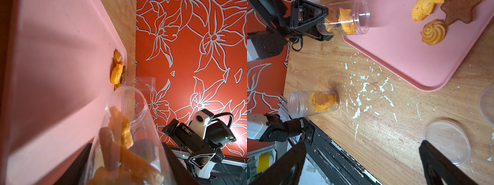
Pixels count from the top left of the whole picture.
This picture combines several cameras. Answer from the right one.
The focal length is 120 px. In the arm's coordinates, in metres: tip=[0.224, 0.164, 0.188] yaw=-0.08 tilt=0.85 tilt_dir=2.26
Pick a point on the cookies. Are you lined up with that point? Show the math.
Cookies: pixel (345, 20)
Spot straight below the gripper: (419, 116)
Offset right in the picture: about -0.130 m
Offset up in the picture: about 0.195 m
Picture right, in the arm's axes = (cos(yaw), sin(yaw)) = (cos(-0.08), sin(-0.08)) = (0.997, -0.080)
Picture up, in the arm's axes = (-sin(yaw), cos(yaw)) = (0.080, 0.997)
Move = offset right * picture right + offset up * picture up = -0.130 * (0.997, -0.080) + 0.195 * (0.080, 0.997) = (-0.114, 0.205) m
New position = tip + move = (0.224, 0.164) + (-0.114, 0.205) = (0.110, 0.369) m
Distance to move = sqrt((-0.114)^2 + 0.205^2) = 0.235 m
Lined up (within 0.02 m)? 0.235 >= 0.02, so no
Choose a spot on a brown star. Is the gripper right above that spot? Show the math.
Brown star: pixel (460, 8)
Spot straight below the gripper: (419, 116)
Offset right in the picture: about 0.072 m
Offset up in the picture: about 0.166 m
Picture right, in the arm's axes = (cos(yaw), sin(yaw)) = (cos(-0.08), sin(-0.08)) = (0.997, -0.080)
Picture up, in the arm's axes = (-sin(yaw), cos(yaw)) = (0.080, 0.997)
Move = offset right * picture right + offset up * picture up = 0.072 * (0.997, -0.080) + 0.166 * (0.080, 0.997) = (0.085, 0.160) m
New position = tip + move = (0.224, 0.164) + (0.085, 0.160) = (0.309, 0.324) m
Distance to move = sqrt(0.085^2 + 0.160^2) = 0.181 m
Lined up (within 0.02 m)? 0.181 >= 0.02, so no
